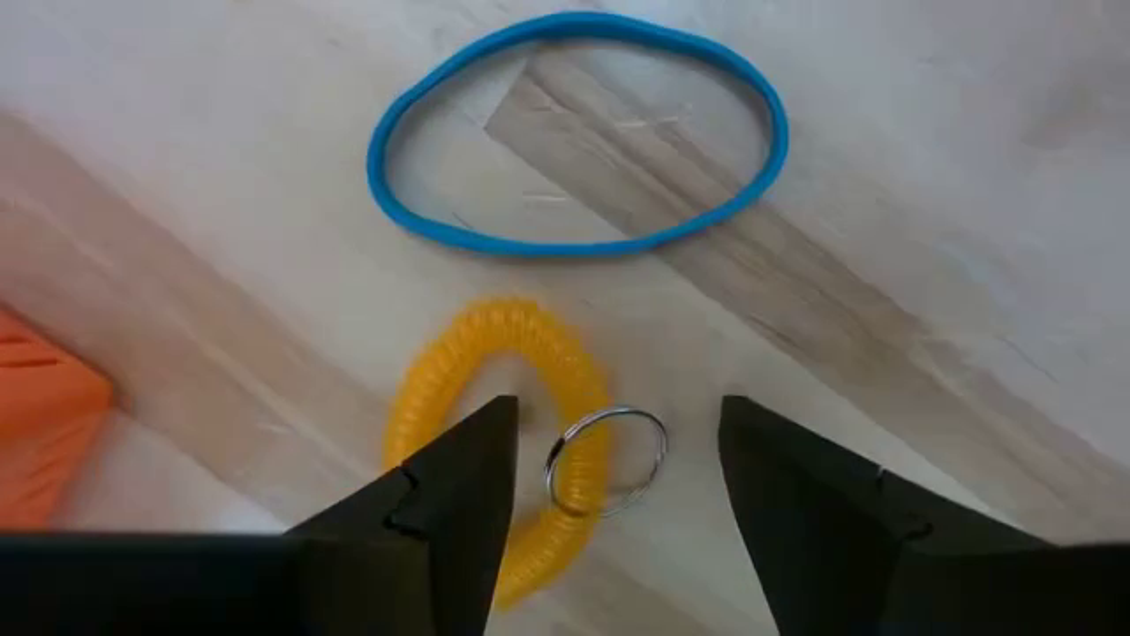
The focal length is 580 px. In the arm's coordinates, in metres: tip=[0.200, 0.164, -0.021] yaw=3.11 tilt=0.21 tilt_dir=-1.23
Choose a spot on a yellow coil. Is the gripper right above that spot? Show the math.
Yellow coil: pixel (500, 325)
Going straight down, the gripper lands at: (623, 417)
Offset right in the picture ≈ -0.022 m
Offset up in the picture ≈ 0.018 m
Picture right, in the arm's axes = (cos(yaw), sin(yaw)) = (cos(3.11), sin(3.11)) = (-1.000, 0.032)
Picture up, in the arm's axes = (-sin(yaw), cos(yaw)) = (-0.032, -1.000)
Move = offset right · picture right + offset up · picture up = -0.022 · (-1.000, 0.032) + 0.018 · (-0.032, -1.000) = (0.021, -0.019) m
Target = tip + move = (0.200, 0.164) + (0.021, -0.019) = (0.221, 0.145) m
Distance to move = √(0.021² + (-0.019)²) = 0.028 m
Lined up (within 0.02 m)? 0.028 ≥ 0.02, so no
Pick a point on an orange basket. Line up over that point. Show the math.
Orange basket: pixel (57, 396)
Going straight down, the gripper lands at: (623, 417)
Offset right in the picture ≈ -0.101 m
Offset up in the picture ≈ 0.006 m
Picture right, in the arm's axes = (cos(yaw), sin(yaw)) = (cos(3.11), sin(3.11)) = (-1.000, 0.032)
Picture up, in the arm's axes = (-sin(yaw), cos(yaw)) = (-0.032, -1.000)
Move = offset right · picture right + offset up · picture up = -0.101 · (-1.000, 0.032) + 0.006 · (-0.032, -1.000) = (0.101, -0.009) m
Target = tip + move = (0.200, 0.164) + (0.101, -0.009) = (0.301, 0.155) m
Distance to move = √(0.101² + (-0.009)²) = 0.101 m
Lined up already (within 0.02 m)? 0.101 ≥ 0.02, so no
